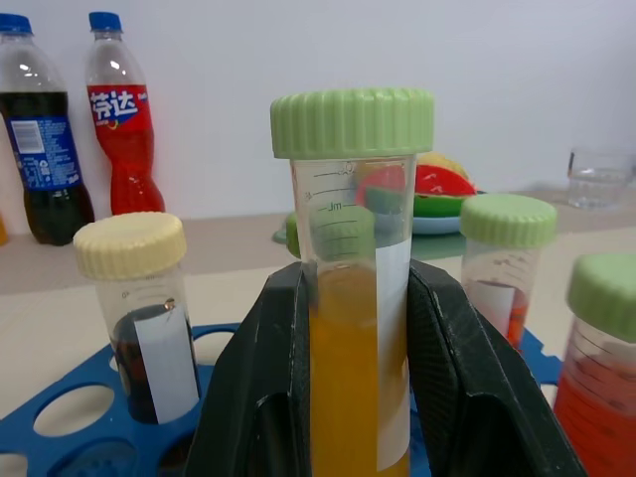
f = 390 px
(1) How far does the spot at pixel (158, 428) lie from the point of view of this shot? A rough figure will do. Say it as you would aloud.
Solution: fifteen centimetres
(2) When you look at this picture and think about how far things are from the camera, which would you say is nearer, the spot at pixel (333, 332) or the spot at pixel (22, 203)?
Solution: the spot at pixel (333, 332)
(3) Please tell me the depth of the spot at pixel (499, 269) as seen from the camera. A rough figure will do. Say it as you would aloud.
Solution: fifteen centimetres
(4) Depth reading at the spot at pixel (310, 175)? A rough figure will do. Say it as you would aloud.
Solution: eight centimetres
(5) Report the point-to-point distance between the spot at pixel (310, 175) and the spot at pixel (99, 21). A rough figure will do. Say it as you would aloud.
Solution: forty-six centimetres
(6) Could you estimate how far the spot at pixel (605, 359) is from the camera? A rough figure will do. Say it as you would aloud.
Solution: ten centimetres
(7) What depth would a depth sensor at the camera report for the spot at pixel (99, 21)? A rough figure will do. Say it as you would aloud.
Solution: forty-one centimetres
